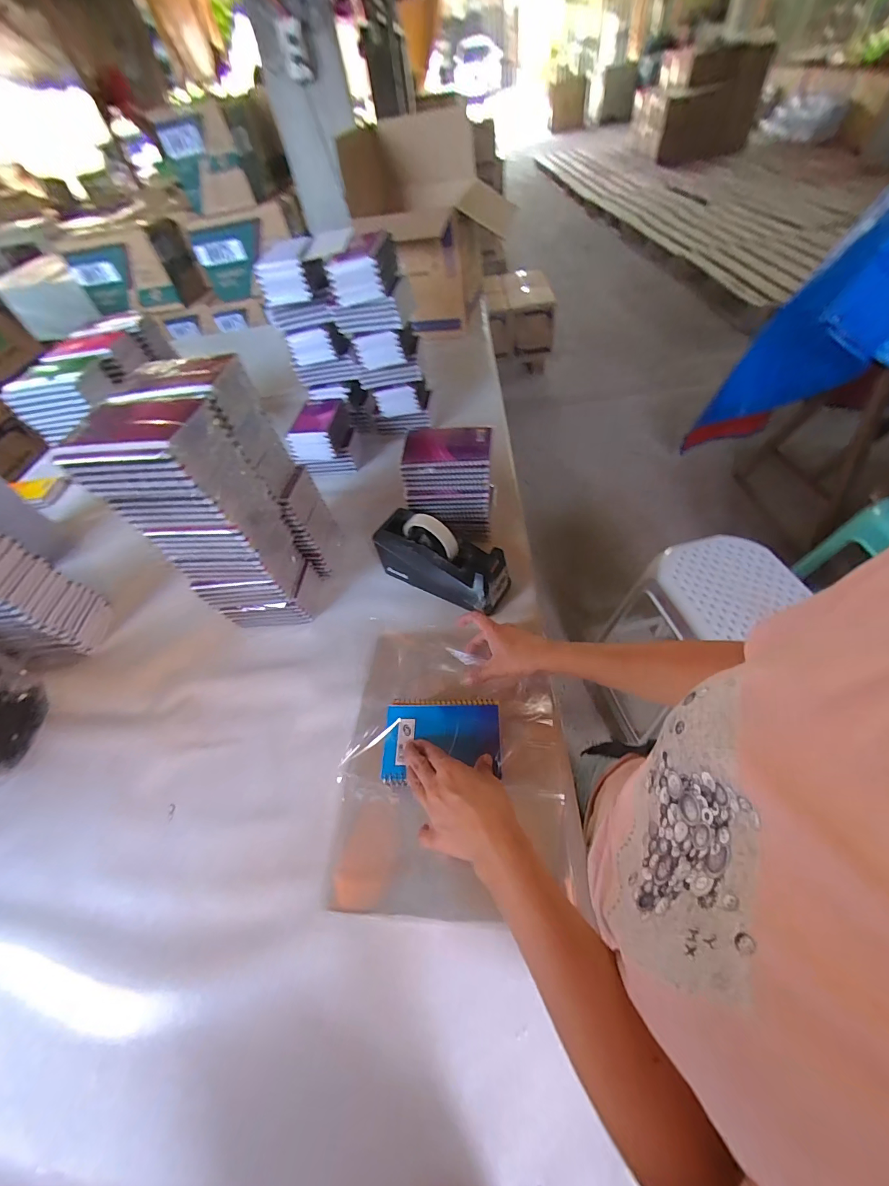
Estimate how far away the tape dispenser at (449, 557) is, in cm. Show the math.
Endpoints: (377, 529), (507, 593)
Physical size ≈ 22.1 cm
Apparent size = √((507 − 377)² + (593 − 529)²) = 145 px
Focal length ≈ 400 px
Distance = focal length × physical size / apparent size = 400 × 22.1 / 145 = 61.0 cm
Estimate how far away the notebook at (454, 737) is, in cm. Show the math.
Endpoints: (382, 744), (500, 744)
Physical size ≈ 13.3 cm
Apparent size = 500 − 382 = 118 px
Distance = focal length × physical size / apparent size = 400 × 13.3 / 118 = 45.1 cm
